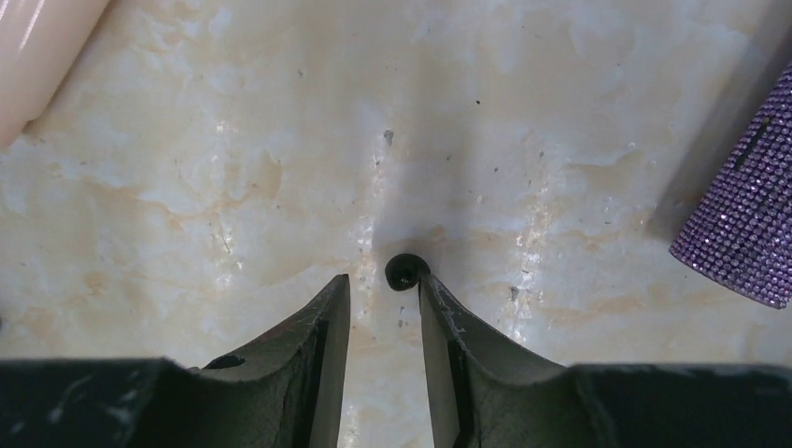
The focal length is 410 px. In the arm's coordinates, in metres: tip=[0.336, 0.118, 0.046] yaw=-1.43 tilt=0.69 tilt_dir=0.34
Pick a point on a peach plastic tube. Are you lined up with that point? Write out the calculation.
Peach plastic tube: at (45, 25)
Spot straight below the gripper: (396, 262)
Offset right in the image ≈ -0.130 m
Offset up in the image ≈ 0.093 m
Image right, in the arm's axes = (cos(yaw), sin(yaw)) = (cos(-1.43), sin(-1.43)) = (0.140, -0.990)
Image up, in the arm's axes = (-sin(yaw), cos(yaw)) = (0.990, 0.140)
Move = offset right × image right + offset up × image up = -0.130 × (0.140, -0.990) + 0.093 × (0.990, 0.140) = (0.074, 0.142) m
New position = tip + move = (0.336, 0.118) + (0.074, 0.142) = (0.410, 0.260) m
Distance to move = √(0.074² + 0.142²) = 0.160 m
Lined up (within 0.02 m)? 0.160 ≥ 0.02, so no
